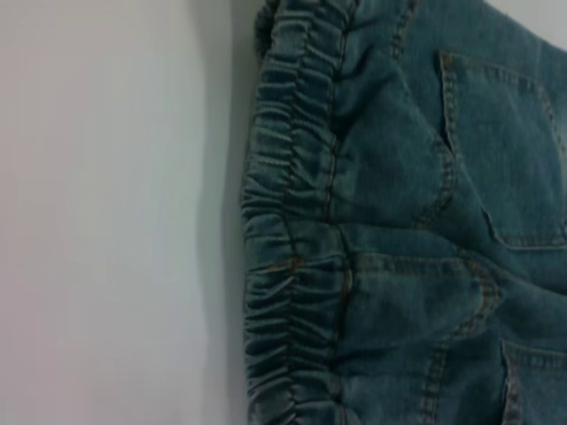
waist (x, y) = (288, 257)
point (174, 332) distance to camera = 20cm
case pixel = No case in this image
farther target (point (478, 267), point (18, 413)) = Point (478, 267)
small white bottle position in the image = No small white bottle in this image
